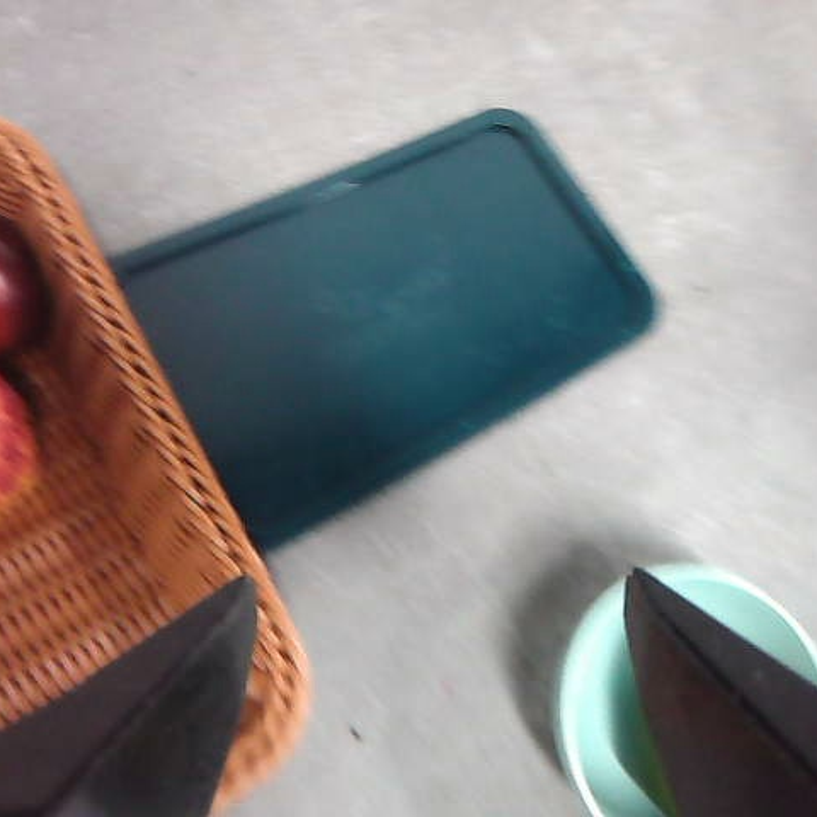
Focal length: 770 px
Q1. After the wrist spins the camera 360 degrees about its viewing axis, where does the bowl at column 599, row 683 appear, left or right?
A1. right

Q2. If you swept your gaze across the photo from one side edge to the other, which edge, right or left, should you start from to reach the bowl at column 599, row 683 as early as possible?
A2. right

